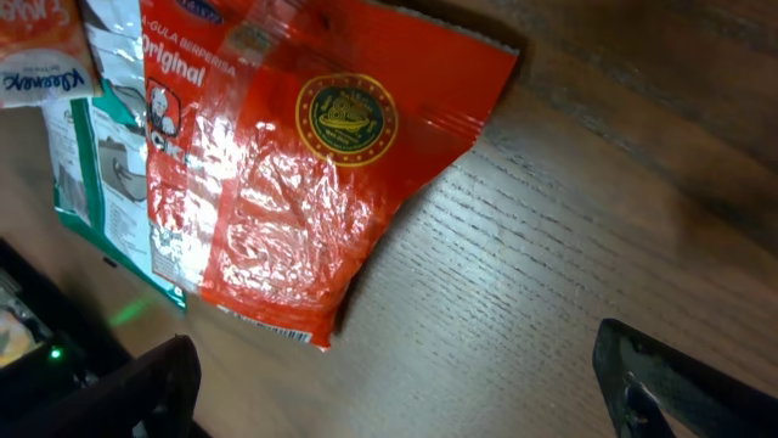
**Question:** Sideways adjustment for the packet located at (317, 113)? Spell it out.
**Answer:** Left two centimetres

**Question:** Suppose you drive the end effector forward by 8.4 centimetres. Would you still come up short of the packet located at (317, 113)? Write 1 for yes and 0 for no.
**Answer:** 0

